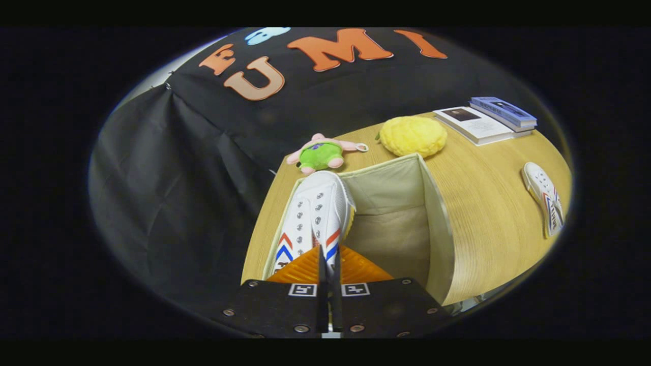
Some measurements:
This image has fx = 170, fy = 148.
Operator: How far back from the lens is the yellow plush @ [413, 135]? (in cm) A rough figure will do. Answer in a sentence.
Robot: The yellow plush @ [413, 135] sits 31 centimeters from the camera.
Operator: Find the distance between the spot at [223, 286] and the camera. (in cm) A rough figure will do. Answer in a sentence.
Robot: The estimated depth of the spot at [223, 286] from the camera is 54 centimeters.
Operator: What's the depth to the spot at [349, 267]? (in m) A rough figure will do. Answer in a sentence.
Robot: Measured from the camera, the spot at [349, 267] is 0.10 meters away.
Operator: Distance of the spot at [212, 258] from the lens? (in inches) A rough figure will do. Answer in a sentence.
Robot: The camera sees the spot at [212, 258] at a depth of 24 inches.
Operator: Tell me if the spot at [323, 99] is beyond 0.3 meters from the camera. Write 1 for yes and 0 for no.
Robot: 1
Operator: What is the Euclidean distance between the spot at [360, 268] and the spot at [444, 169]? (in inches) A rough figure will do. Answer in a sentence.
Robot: The real-world distance between the spot at [360, 268] and the spot at [444, 169] is approximately 13 inches.
